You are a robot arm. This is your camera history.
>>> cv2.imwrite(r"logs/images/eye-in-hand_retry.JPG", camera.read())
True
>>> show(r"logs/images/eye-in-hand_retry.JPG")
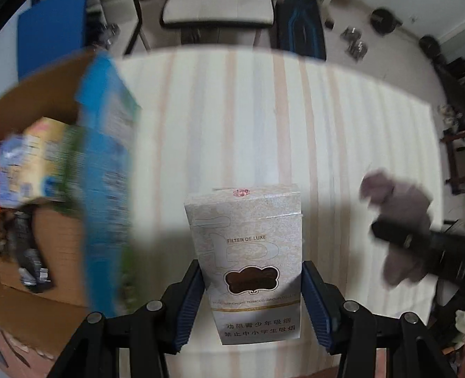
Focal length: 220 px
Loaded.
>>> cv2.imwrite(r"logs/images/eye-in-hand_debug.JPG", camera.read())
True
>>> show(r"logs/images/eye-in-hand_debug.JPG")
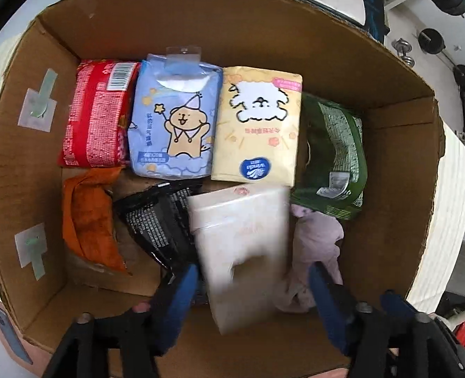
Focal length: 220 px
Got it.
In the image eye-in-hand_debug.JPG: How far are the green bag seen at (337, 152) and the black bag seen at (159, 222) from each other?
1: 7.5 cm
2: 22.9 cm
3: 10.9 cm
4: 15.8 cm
4: 15.8 cm
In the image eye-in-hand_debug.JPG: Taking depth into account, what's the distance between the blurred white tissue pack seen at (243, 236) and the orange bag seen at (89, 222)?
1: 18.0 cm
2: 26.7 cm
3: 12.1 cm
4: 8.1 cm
3: 12.1 cm
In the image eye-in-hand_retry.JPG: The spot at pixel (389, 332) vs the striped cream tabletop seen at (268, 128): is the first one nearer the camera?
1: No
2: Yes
2: Yes
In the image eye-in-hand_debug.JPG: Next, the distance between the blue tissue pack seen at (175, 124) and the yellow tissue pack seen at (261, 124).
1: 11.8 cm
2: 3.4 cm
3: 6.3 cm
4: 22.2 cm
3: 6.3 cm
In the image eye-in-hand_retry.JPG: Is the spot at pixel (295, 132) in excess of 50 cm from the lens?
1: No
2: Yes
1: No
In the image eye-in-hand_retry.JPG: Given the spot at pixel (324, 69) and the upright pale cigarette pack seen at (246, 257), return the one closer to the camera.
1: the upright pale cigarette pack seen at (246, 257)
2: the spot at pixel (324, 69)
1: the upright pale cigarette pack seen at (246, 257)
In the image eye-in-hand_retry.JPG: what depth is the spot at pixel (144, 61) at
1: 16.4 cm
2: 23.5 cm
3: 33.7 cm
2: 23.5 cm
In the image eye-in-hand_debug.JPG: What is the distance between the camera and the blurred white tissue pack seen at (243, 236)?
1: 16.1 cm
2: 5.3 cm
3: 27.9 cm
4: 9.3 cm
1: 16.1 cm
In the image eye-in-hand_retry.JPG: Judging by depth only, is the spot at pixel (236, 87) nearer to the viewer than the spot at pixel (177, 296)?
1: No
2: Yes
1: No
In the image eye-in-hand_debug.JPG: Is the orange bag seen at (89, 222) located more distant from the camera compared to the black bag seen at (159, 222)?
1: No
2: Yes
1: No
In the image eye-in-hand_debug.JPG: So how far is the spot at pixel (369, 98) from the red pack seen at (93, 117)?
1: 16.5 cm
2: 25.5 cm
2: 25.5 cm
